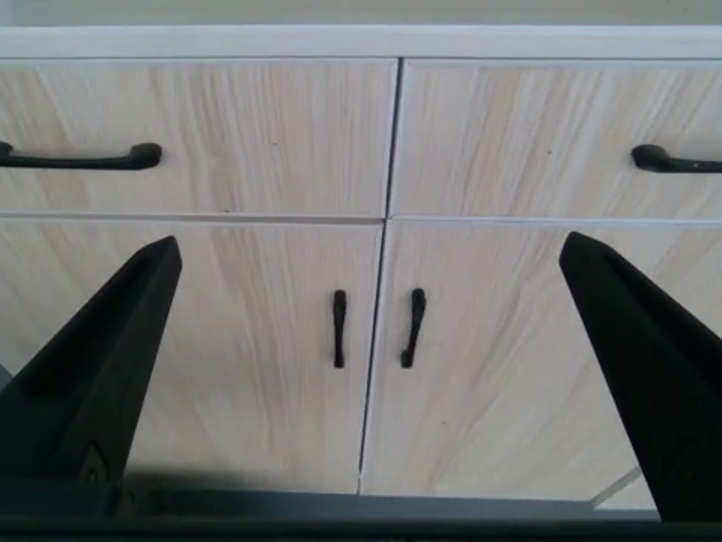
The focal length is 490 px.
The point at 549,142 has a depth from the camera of 35.4 cm.
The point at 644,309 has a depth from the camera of 10.0 cm.
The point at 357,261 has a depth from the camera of 45.2 cm.
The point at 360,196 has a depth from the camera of 38.6 cm.
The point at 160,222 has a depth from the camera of 40.3 cm.
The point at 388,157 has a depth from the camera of 35.7 cm.
